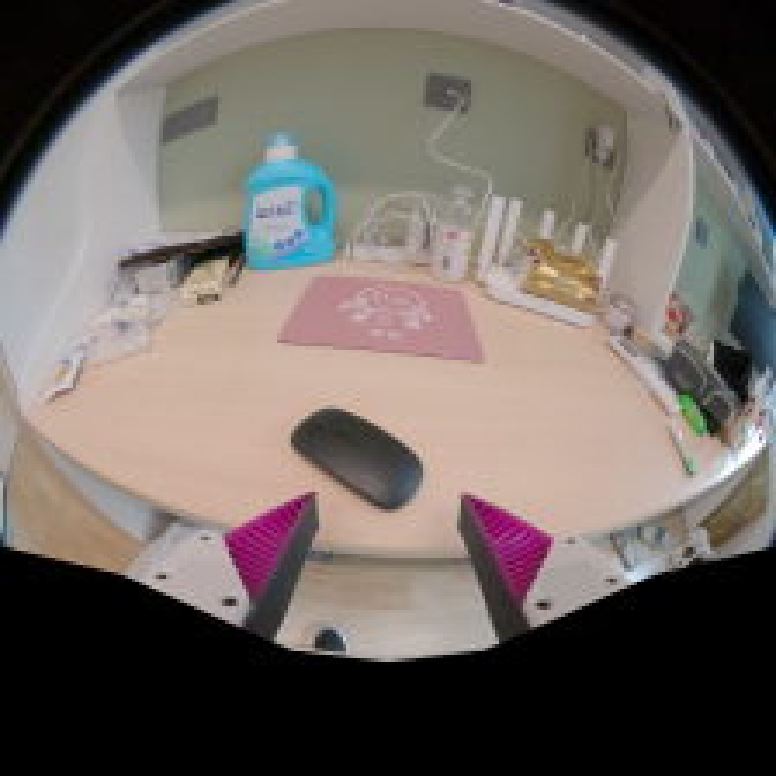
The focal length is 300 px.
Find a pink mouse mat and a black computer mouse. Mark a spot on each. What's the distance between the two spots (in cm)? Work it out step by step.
Pink mouse mat: at (382, 320), depth ~ 41.0 cm
Black computer mouse: at (355, 455), depth ~ 22.5 cm
Offset in the image plane ~ 14.4 cm
Depth offset = 41.0 - 22.5 = 18.5 cm
Total distance = sqrt(offset in the image plane**2 + depth offset**2) = sqrt(14.4**2 + 18.5**2) = 23.4 cm
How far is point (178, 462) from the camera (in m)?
0.216
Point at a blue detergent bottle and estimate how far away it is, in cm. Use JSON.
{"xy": [292, 206], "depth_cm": 45.2}
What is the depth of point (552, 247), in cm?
43.8
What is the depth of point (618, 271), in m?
0.526
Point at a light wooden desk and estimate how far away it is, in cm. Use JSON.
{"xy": [209, 417], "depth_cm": 25.9}
